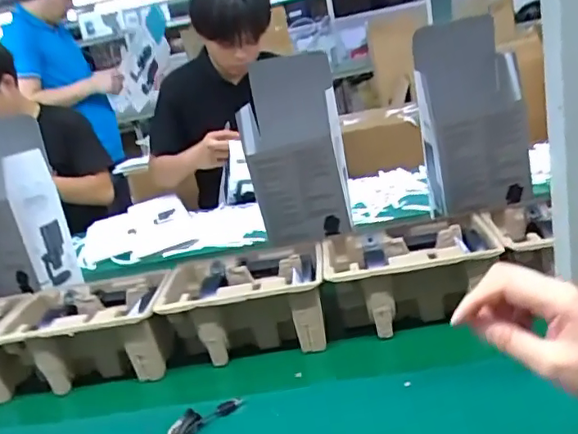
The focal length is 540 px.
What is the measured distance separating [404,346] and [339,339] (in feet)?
0.312

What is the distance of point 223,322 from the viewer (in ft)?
2.397

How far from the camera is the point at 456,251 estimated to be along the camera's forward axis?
2.256 ft

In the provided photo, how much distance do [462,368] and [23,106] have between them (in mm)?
1687

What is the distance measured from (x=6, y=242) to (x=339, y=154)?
2.138 feet

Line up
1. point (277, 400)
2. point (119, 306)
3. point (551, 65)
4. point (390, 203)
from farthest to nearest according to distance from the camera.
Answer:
point (390, 203) → point (119, 306) → point (277, 400) → point (551, 65)

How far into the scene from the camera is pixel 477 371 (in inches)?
24.60

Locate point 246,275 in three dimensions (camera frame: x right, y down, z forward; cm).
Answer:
(-6.1, 8.5, 78.8)

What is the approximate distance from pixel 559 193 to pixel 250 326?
41.7 cm

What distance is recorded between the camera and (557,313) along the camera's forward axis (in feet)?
1.132

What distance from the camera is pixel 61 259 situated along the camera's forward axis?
109.6 centimetres

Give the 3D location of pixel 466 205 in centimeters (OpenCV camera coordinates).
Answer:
(29.0, -1.9, 88.8)

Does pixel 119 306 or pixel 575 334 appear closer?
pixel 575 334

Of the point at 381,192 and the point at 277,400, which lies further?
the point at 381,192

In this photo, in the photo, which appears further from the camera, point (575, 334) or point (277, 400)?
point (277, 400)

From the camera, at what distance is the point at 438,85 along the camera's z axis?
854 millimetres

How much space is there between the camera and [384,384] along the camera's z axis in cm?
63.9

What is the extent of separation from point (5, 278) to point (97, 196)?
660mm

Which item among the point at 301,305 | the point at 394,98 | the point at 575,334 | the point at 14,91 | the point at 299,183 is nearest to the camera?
the point at 575,334

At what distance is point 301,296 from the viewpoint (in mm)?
696

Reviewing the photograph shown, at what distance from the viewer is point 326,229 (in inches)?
37.26

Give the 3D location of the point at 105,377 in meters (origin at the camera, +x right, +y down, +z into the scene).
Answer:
(-0.270, 0.235, 0.799)

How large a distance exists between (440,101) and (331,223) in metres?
0.268
